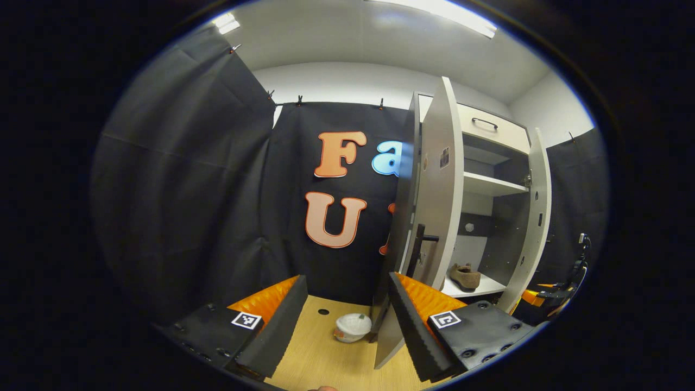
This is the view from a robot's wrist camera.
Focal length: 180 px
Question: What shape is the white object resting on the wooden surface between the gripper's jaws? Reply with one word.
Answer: Round

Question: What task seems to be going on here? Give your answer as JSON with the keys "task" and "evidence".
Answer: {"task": "possibly putting a shoe into a cabinet or taking one out", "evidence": "the cabinet doors are open and a brown shoe sits on a shelf inside"}

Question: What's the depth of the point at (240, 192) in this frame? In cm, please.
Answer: Approximately 74.2 cm.

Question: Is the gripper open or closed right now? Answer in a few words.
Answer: It is open

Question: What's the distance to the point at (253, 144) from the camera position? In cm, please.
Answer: Approximately 76.7 cm.

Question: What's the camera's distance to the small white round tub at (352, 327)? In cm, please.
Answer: I'd estimate 50.0 cm.

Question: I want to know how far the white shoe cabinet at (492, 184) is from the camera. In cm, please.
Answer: About 47.6 cm.

